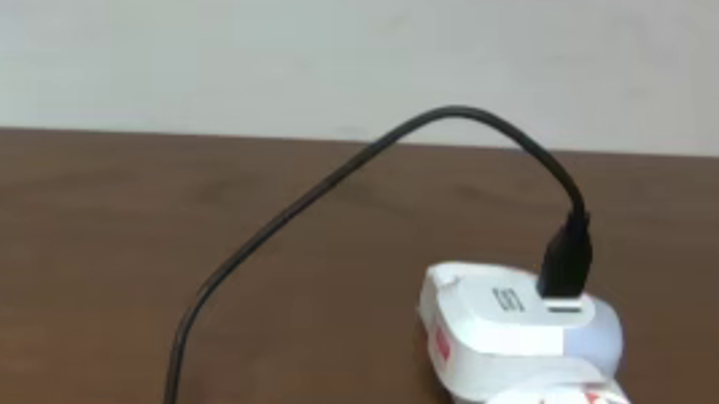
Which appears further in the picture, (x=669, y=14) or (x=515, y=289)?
(x=669, y=14)

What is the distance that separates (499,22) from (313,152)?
0.480ft

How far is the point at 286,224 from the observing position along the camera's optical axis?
1.687ft

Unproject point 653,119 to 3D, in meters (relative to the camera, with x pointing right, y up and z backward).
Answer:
(0.198, 0.055, -0.660)

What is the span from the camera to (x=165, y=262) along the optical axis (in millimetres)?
459

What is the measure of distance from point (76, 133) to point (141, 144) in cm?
4.8

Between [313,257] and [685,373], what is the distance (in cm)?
18.8

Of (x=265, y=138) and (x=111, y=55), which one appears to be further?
(x=265, y=138)

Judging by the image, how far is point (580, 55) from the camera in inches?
24.80

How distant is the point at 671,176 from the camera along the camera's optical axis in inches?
25.35

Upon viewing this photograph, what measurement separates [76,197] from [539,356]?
11.56 inches

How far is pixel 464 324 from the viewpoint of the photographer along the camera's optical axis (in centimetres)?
35.4

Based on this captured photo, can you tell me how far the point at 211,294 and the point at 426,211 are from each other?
6.53 inches

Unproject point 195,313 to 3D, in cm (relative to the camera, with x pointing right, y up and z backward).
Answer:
(-7.7, -5.2, -40.0)

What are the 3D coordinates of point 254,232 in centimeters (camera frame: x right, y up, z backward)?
(-6.1, -1.8, -49.8)

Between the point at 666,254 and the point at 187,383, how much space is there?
11.89 inches

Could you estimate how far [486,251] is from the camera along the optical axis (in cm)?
51.8

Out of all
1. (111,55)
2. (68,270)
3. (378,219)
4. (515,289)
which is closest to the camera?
(515,289)

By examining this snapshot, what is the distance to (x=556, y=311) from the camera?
1.201 ft

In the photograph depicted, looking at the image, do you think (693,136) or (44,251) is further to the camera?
(693,136)

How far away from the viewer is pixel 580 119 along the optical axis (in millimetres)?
652

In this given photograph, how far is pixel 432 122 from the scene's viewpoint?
640 mm

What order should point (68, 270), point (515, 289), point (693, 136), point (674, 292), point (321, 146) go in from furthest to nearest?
1. point (693, 136)
2. point (321, 146)
3. point (674, 292)
4. point (68, 270)
5. point (515, 289)
